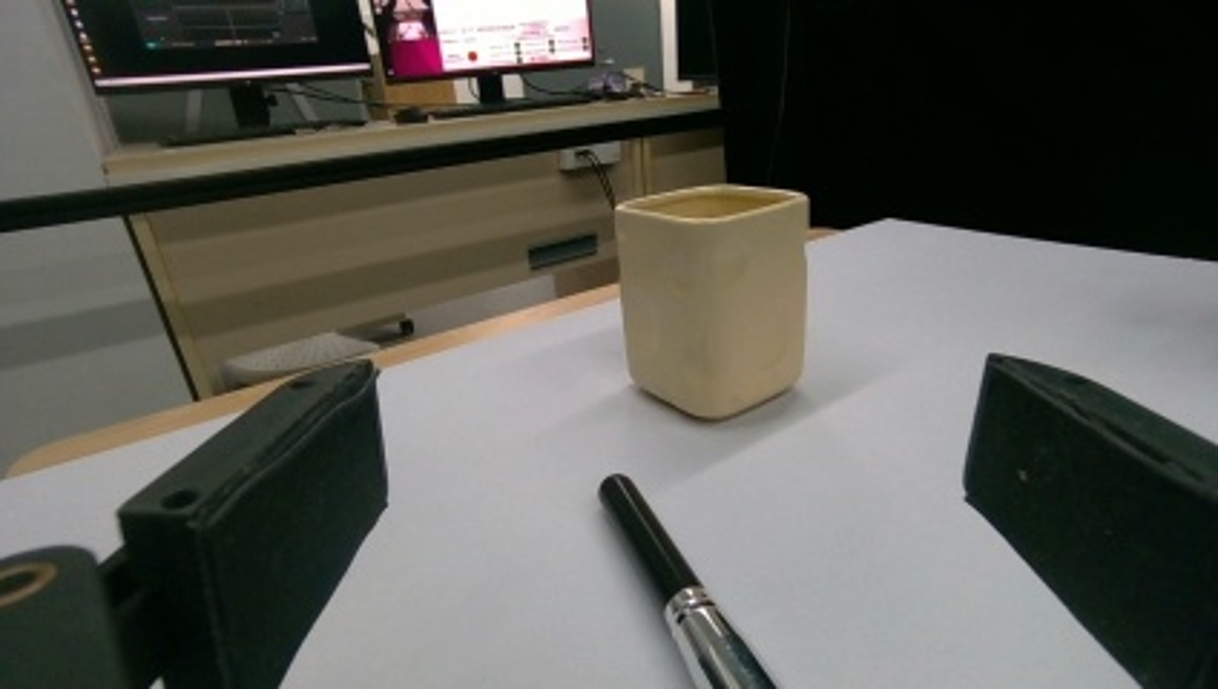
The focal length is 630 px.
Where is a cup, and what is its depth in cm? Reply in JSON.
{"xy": [713, 262], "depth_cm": 29.5}
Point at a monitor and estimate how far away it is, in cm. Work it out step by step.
Location: (449, 38)
Edges: (380, 51), (593, 51)
Size in the image = 593 − 380 = 213 px
Physical size ≈ 60.1 cm
Distance from the camera = focal length × physical size ÷ size in the image = 630 × 60.1 ÷ 213 = 177.8 cm
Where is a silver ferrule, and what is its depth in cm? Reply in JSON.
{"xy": [722, 661], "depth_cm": 17.9}
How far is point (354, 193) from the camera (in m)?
1.377
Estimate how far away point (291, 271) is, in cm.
136.0
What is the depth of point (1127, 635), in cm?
7.0
